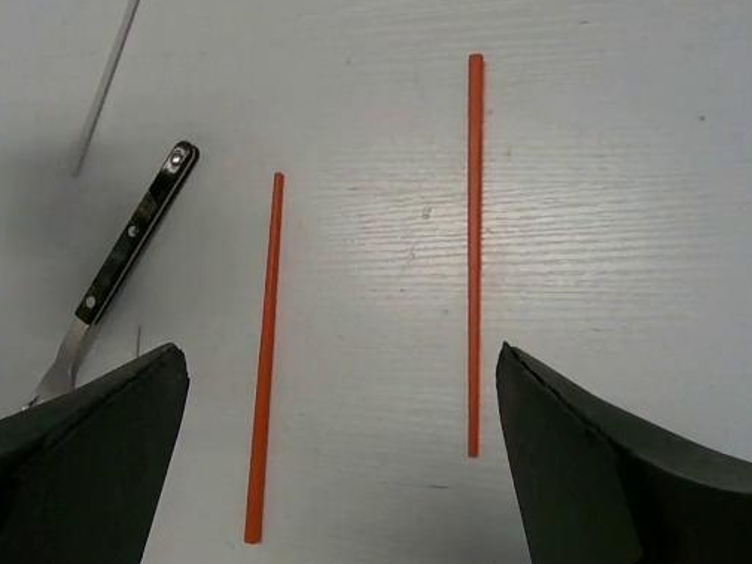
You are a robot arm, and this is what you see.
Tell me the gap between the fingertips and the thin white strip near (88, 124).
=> I'd put it at 28.2 centimeters.
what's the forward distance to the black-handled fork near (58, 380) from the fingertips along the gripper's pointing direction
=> 9.1 centimeters ahead.
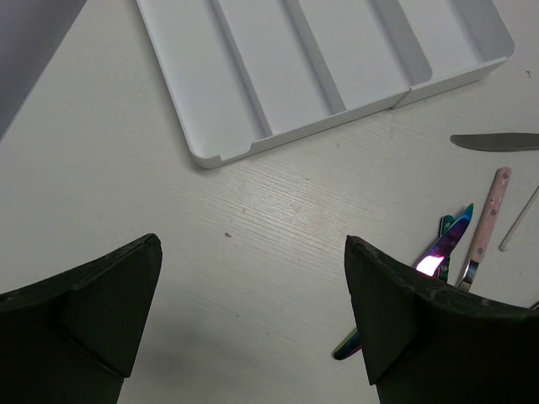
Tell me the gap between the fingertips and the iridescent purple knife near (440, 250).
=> I'd put it at 27.3 centimeters.
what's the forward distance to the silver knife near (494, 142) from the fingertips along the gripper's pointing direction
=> 21.3 centimeters ahead.
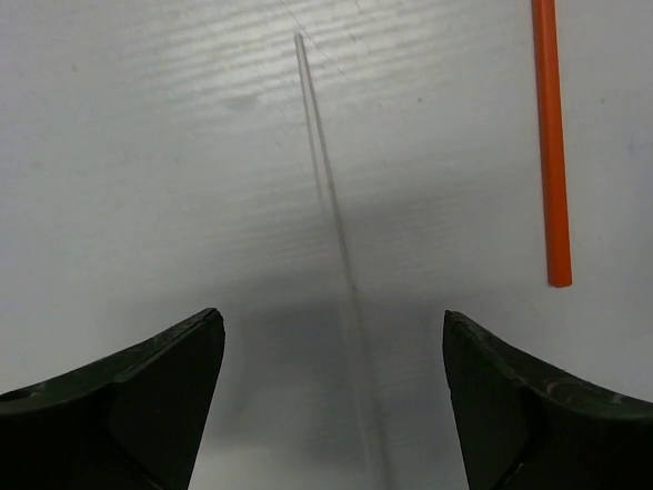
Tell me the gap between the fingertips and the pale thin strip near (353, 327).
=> I'd put it at 2.5 centimeters.
